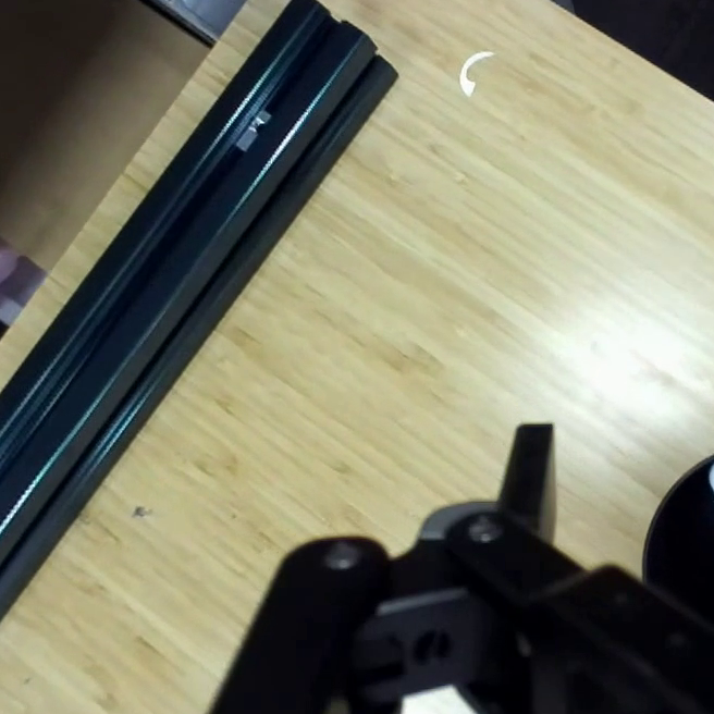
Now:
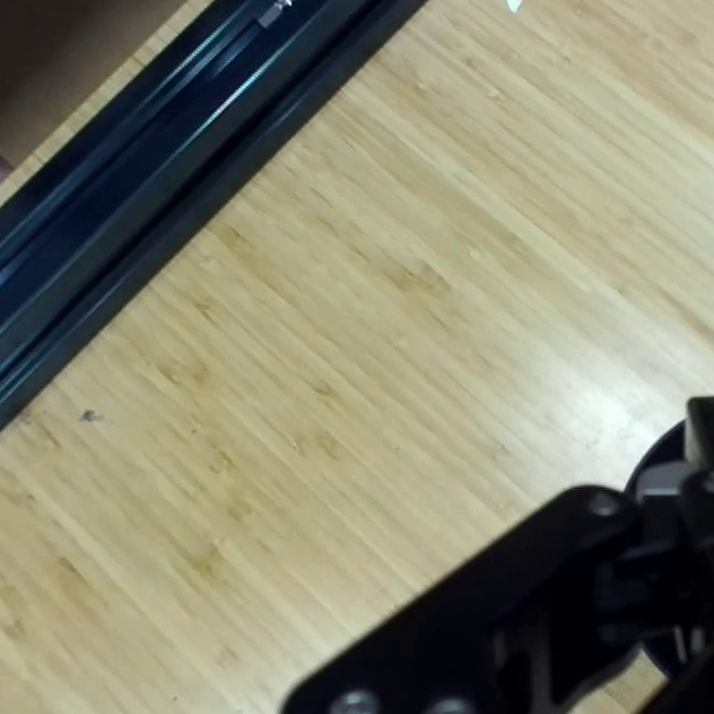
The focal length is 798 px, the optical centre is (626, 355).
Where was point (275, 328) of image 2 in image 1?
[292, 416]
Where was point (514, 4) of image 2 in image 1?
[468, 88]
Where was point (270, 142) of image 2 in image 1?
[262, 247]
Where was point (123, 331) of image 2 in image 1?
[157, 433]
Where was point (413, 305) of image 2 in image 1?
[411, 384]
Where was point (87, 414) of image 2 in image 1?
[138, 510]
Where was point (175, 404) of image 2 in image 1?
[214, 493]
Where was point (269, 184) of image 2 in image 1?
[267, 284]
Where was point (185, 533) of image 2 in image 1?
[241, 606]
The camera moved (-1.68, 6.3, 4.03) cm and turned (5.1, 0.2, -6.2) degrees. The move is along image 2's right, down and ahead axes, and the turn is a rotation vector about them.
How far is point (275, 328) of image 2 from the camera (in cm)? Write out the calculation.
Same point in image 1: (292, 416)
Lens distortion: small
Corrected for the turn = (292, 416) rotated by (-5.1, -0.2, 6.2) degrees = (277, 451)
Disparity in y = 451 - 328 = 123 px
Pixels from centre = 451 - 355 = 96 px
Depth = (focal length * move down - pixels from centre * move ahead) / disparity = (798 * 6.3 - 96 * 4.03) / 123 = (5027.4 - 386.88) / 123 = 4640.52 / 123 = 37.7 cm
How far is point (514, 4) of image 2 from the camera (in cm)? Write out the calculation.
Same point in image 1: (468, 88)
Lens distortion: small
Corrected for the turn = (468, 88) rotated by (-5.1, -0.2, 6.2) degrees = (494, 150)
Disparity in y = 150 - 4 = 146 px
Pixels from centre = 150 - 355 = -205 px
Depth = (focal length * move down - pixels from centre * move ahead) / disparity = (798 * 6.3 - (-205) * 4.03) / 146 = (5027.4 - (-826.15)) / 146 = 5853.55 / 146 = 40.1 cm
